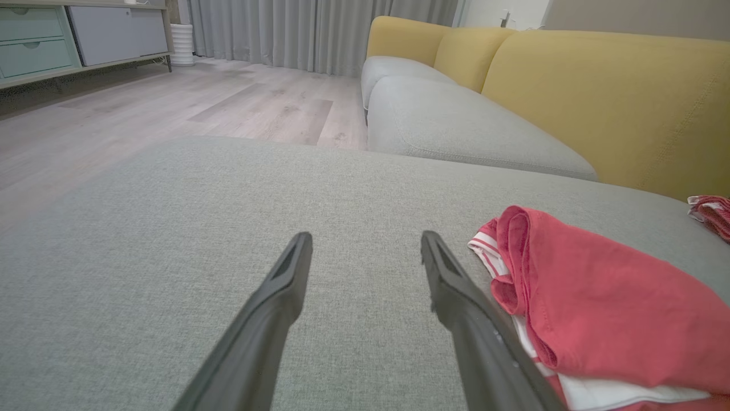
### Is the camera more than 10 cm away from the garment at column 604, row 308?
Yes

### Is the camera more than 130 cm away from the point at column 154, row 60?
Yes

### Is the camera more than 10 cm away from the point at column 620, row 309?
Yes

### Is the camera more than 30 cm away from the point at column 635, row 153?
Yes

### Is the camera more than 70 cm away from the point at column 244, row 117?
Yes

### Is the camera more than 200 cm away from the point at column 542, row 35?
No

